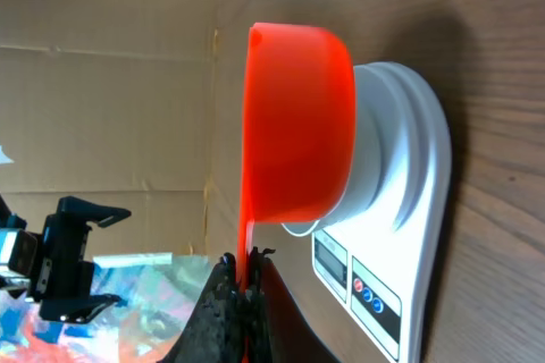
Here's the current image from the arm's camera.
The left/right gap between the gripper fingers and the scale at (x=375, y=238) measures 110 mm to the right.
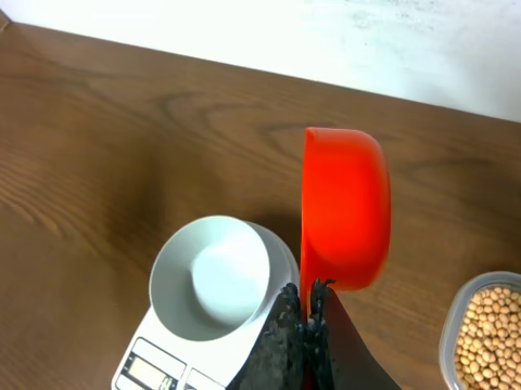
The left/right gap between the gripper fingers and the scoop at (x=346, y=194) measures 15 mm to the right.
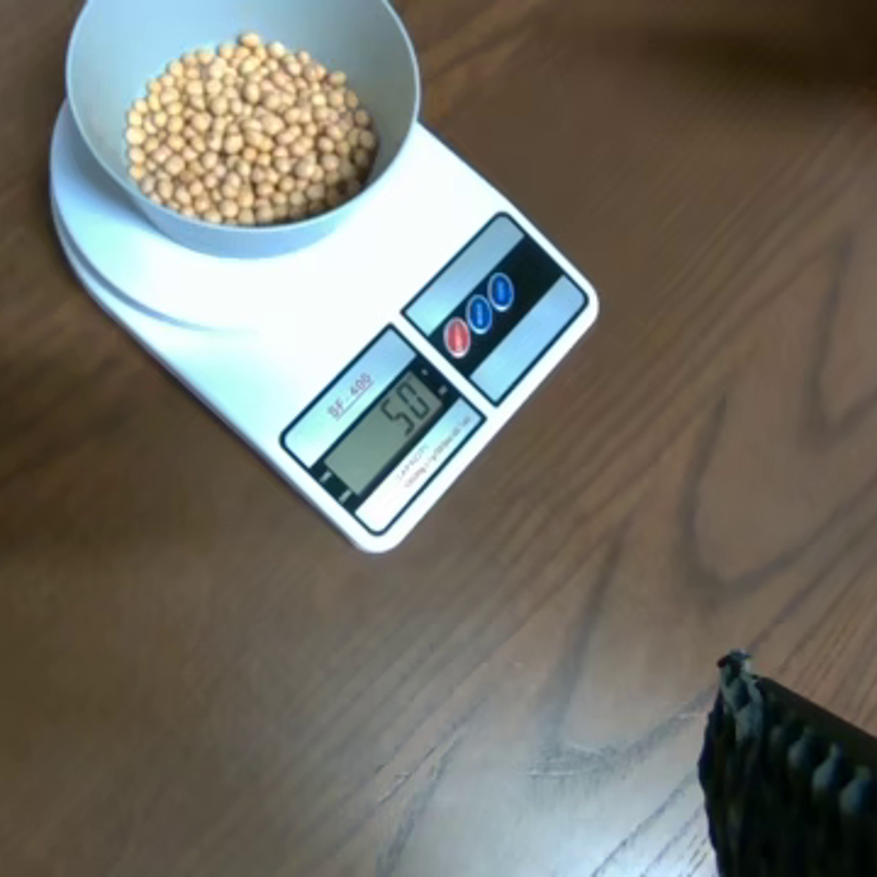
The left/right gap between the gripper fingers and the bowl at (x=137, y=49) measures 76 mm to the left.
